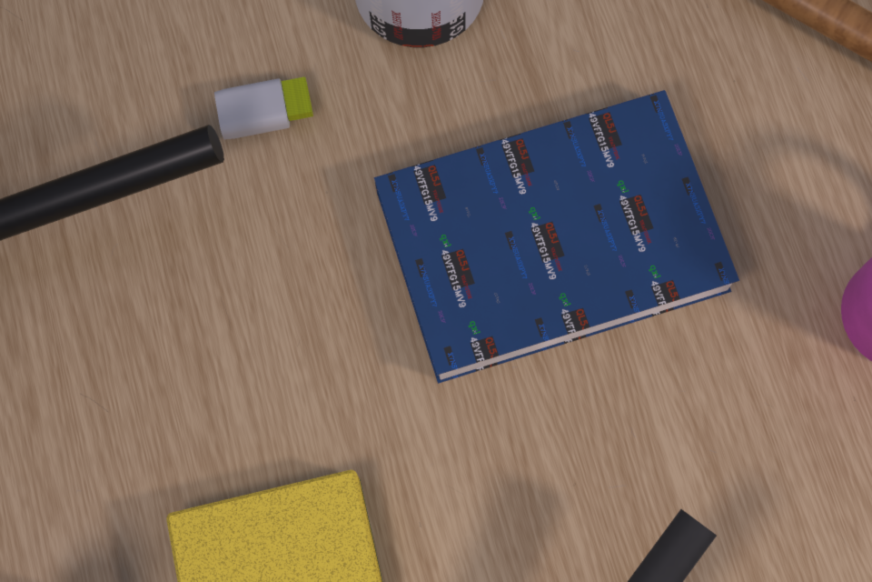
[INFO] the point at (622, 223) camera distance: 762mm
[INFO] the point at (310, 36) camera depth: 823mm
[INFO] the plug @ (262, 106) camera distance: 793mm
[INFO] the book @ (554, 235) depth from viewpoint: 761mm
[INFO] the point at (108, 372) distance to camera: 769mm
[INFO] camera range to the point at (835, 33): 799mm
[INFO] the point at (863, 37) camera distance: 792mm
